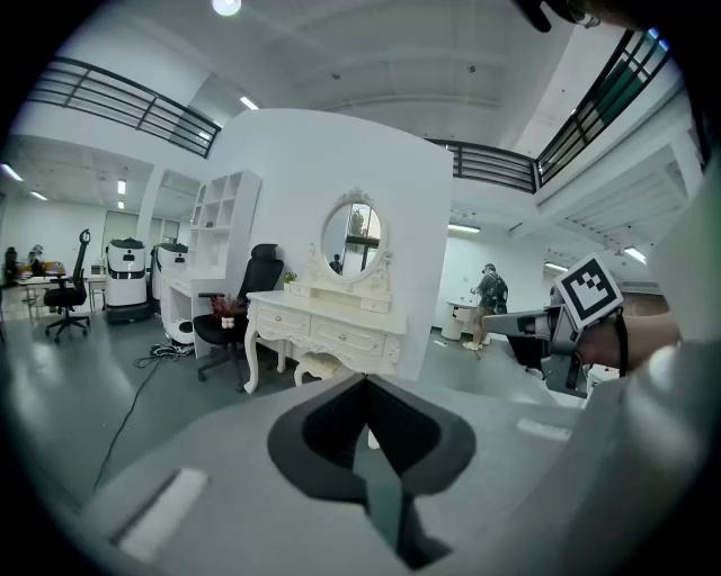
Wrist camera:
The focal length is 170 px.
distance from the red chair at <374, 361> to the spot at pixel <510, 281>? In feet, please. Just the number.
no red chair visible
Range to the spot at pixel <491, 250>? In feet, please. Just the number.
10.2
